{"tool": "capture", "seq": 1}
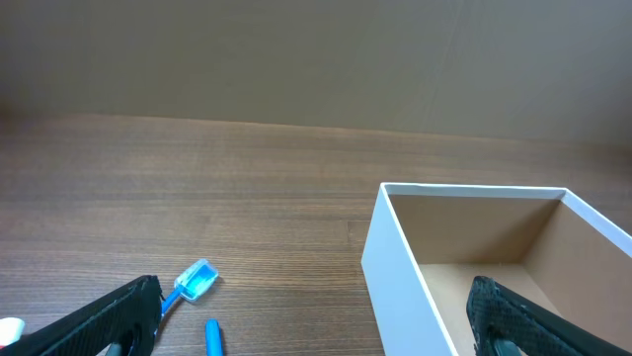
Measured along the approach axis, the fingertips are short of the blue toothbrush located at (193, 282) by 14.2cm.
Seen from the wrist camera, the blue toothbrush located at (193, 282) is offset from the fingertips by 10.9cm left.
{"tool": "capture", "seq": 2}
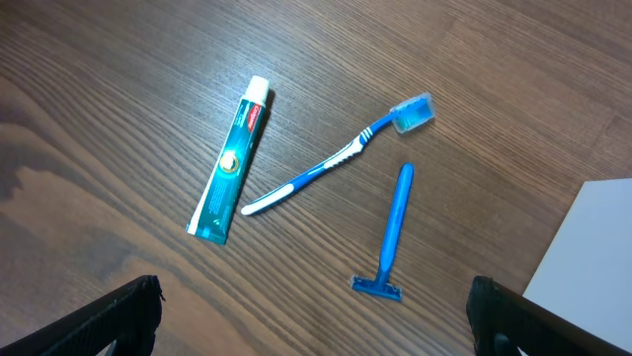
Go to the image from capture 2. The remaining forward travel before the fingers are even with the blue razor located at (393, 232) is 14.5cm.
